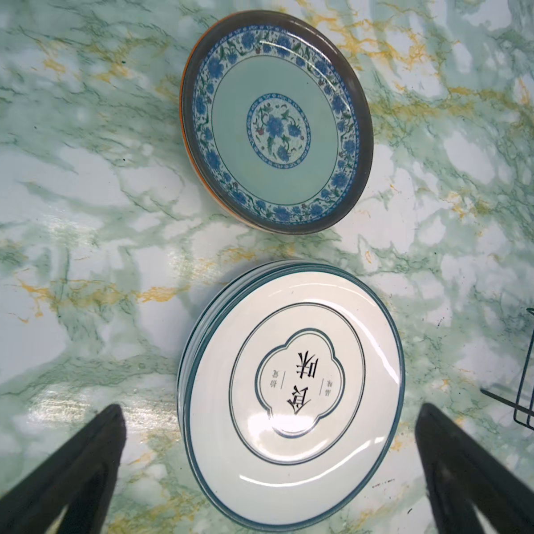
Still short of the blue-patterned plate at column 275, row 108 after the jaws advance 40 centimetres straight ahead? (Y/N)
N
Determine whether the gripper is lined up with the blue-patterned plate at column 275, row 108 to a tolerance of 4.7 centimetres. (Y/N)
N
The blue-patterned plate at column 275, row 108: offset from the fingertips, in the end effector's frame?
0.8 centimetres right, then 7.6 centimetres up, then 18.6 centimetres forward
